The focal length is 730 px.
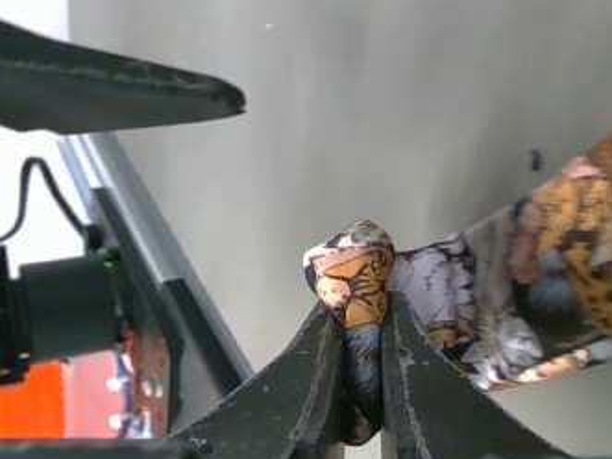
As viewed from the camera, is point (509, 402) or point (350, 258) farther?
point (509, 402)

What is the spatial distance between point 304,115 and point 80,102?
0.083 m

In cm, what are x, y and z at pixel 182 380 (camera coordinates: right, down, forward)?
(-6.5, 8.1, 40.2)

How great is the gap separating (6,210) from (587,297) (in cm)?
73.3

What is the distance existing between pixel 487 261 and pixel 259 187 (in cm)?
15.1

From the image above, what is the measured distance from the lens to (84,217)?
0.679 metres

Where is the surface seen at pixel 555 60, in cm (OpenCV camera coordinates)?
(4.8, -3.3, 13.5)

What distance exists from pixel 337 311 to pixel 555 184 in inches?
1.74

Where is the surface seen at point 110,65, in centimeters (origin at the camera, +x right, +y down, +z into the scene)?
(-4.3, -3.6, 16.4)

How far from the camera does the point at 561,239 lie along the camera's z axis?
4.74 inches

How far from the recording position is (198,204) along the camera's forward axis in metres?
0.357

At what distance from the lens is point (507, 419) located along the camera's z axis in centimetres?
8.4

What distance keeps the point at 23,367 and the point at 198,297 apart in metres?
0.139

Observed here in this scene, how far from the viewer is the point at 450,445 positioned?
7.5cm

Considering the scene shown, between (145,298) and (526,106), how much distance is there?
1.049ft

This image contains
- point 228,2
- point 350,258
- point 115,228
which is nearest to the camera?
point 350,258

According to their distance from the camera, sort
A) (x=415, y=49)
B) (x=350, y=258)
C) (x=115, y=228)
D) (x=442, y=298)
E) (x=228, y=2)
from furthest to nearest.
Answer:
(x=115, y=228), (x=228, y=2), (x=415, y=49), (x=442, y=298), (x=350, y=258)

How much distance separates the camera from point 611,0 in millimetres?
121

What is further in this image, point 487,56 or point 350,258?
point 487,56

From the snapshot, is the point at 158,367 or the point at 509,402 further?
the point at 158,367

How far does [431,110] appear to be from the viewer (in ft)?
0.570

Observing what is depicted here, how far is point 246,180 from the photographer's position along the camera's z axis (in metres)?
0.295

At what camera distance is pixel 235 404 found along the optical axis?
91 mm
